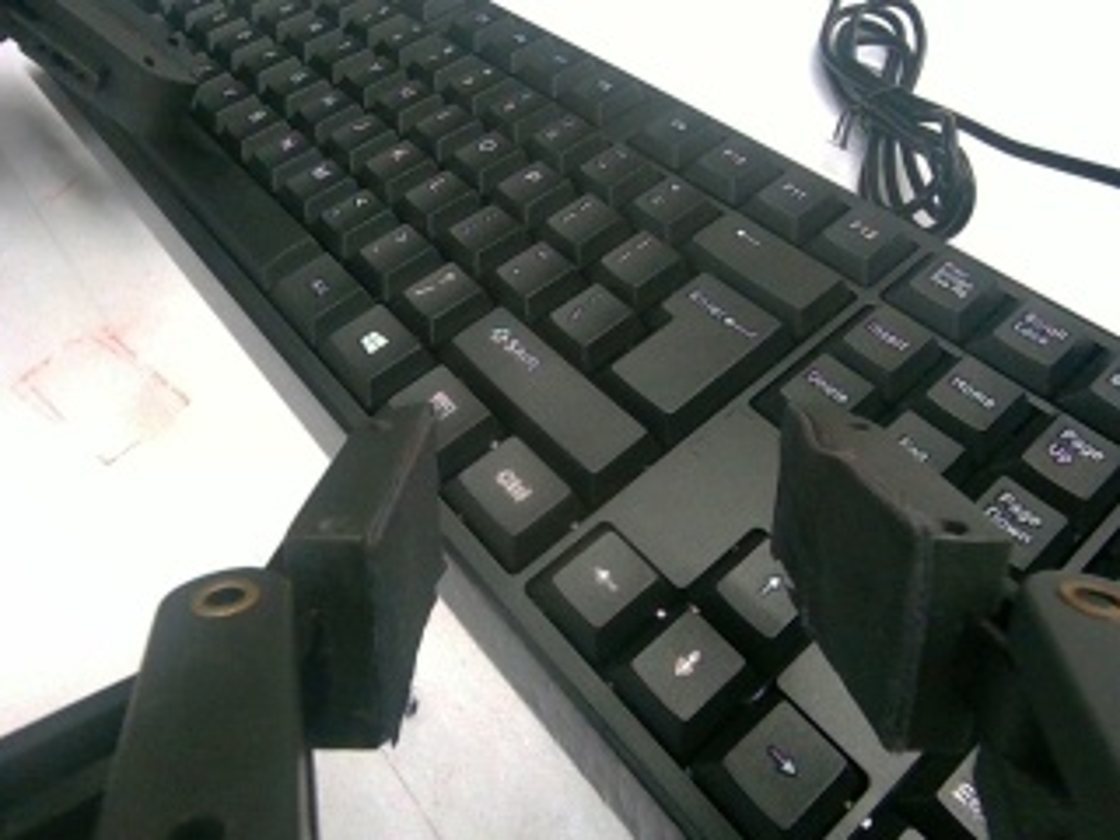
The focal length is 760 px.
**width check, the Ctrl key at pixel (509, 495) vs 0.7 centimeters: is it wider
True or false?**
true

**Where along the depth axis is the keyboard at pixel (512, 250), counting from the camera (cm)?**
17.7

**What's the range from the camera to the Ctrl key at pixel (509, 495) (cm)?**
13.8

